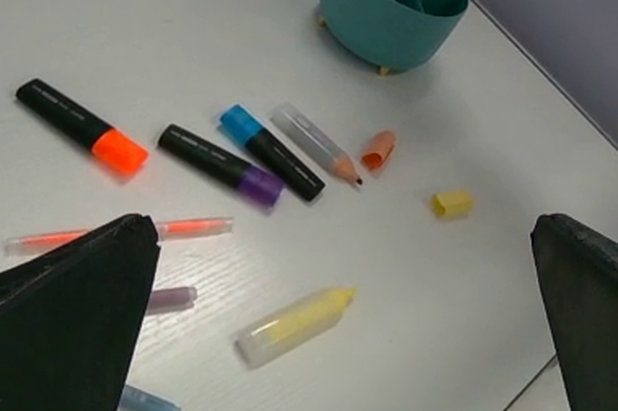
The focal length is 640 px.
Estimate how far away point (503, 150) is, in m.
0.708
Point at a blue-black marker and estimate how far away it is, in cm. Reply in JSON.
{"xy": [238, 123], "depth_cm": 53.9}
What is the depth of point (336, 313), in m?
0.472
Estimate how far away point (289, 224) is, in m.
0.514
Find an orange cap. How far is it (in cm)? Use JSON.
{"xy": [111, 147], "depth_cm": 46.6}
